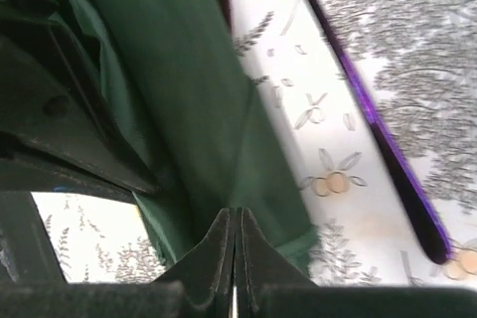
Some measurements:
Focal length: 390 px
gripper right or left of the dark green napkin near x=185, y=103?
Right
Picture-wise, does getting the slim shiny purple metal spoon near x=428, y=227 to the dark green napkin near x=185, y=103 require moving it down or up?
Up
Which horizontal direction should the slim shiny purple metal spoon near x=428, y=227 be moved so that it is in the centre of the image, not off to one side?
Left
